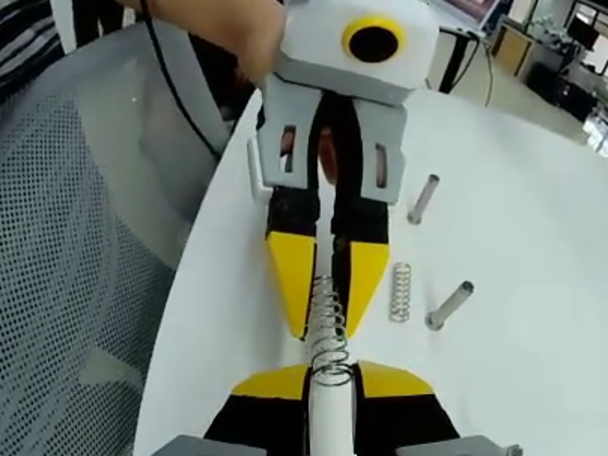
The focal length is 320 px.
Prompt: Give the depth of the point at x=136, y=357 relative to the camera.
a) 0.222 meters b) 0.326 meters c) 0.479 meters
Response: a) 0.222 meters

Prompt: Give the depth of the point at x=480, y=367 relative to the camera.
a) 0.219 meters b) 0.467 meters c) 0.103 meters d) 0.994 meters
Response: a) 0.219 meters

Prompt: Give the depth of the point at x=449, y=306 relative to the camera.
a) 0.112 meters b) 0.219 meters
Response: b) 0.219 meters

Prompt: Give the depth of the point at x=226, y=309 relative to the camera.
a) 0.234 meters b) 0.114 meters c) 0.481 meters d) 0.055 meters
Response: a) 0.234 meters

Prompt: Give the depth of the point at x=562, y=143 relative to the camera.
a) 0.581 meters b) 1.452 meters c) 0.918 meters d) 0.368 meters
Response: a) 0.581 meters

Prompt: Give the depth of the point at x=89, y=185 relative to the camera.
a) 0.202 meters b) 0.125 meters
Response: a) 0.202 meters

